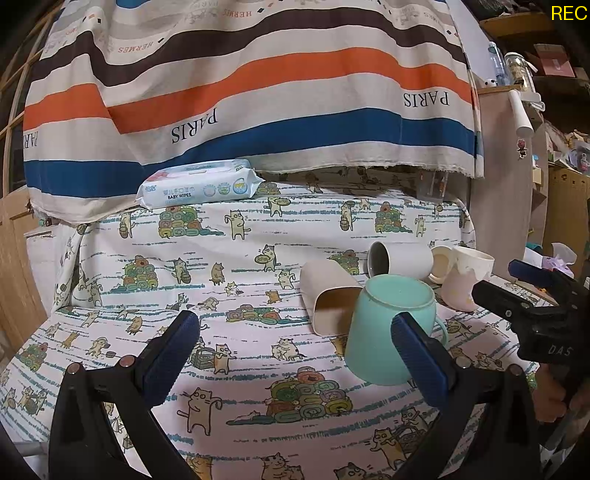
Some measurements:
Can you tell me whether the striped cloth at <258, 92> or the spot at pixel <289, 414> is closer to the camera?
The spot at pixel <289, 414>.
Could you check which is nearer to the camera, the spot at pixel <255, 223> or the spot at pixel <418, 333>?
The spot at pixel <418, 333>.
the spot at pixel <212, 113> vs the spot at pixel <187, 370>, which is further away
The spot at pixel <212, 113>.
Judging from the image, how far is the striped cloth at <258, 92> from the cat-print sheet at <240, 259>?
About 31 cm.
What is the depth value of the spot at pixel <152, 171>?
About 37 cm.
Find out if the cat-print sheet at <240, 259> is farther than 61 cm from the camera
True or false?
False.
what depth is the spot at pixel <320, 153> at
About 41 cm.
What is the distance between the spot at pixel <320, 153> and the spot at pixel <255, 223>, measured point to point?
About 19 cm.
